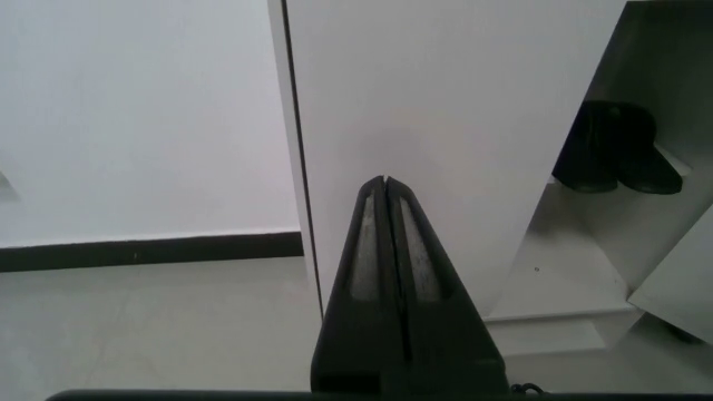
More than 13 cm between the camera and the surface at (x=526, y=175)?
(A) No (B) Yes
(B) Yes
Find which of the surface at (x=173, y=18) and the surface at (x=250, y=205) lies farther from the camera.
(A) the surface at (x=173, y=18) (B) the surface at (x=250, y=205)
(B) the surface at (x=250, y=205)
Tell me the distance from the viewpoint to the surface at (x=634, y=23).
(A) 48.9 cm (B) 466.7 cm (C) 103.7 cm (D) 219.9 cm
(A) 48.9 cm
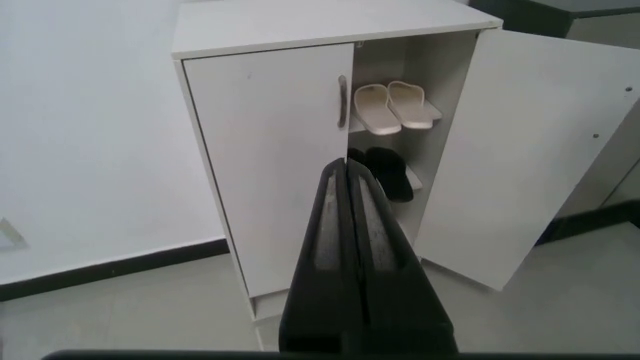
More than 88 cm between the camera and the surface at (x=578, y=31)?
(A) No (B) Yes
(A) No
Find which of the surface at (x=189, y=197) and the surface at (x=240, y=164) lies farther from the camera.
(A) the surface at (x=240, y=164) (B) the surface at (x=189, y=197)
(B) the surface at (x=189, y=197)
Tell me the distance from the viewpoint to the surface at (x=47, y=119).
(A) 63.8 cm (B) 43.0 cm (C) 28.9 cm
(A) 63.8 cm
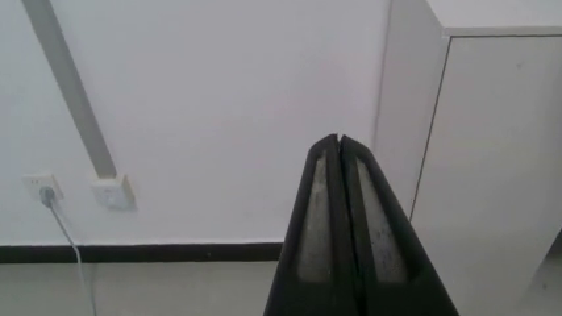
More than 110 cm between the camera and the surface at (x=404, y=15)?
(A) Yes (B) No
(B) No
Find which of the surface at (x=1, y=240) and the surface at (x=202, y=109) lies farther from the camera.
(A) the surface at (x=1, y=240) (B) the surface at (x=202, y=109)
(A) the surface at (x=1, y=240)
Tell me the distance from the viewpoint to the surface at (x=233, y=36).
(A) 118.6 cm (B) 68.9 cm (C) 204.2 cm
(B) 68.9 cm
